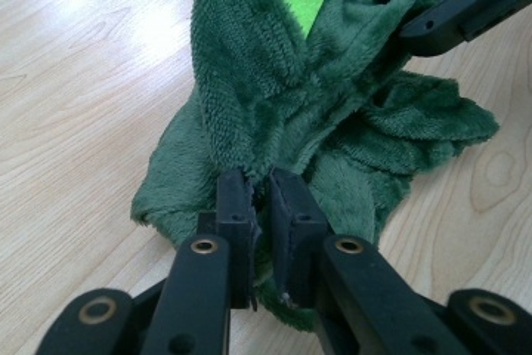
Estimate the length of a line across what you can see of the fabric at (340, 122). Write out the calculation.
True span ≈ 14.6 cm
Endpoints: (172, 122), (494, 122)
Span in pixels = 494 − 172 = 322 px
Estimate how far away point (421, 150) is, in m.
0.15
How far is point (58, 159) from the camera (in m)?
0.19
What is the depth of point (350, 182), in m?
0.12
